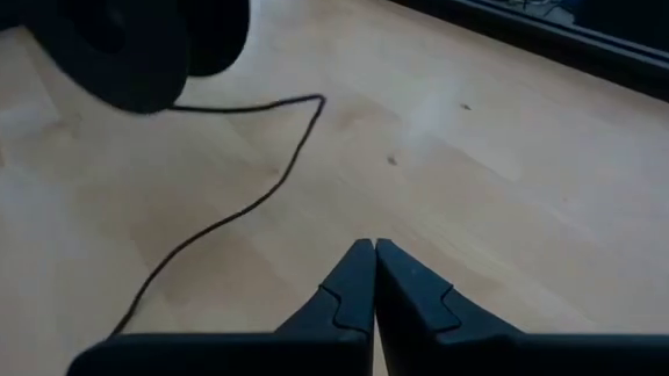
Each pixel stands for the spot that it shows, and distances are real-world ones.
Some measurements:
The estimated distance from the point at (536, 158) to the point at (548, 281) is 8.0 cm.
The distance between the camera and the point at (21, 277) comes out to 18.9 cm.
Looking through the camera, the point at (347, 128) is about 24.6 cm away.
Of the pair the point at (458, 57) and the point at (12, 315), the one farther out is the point at (458, 57).
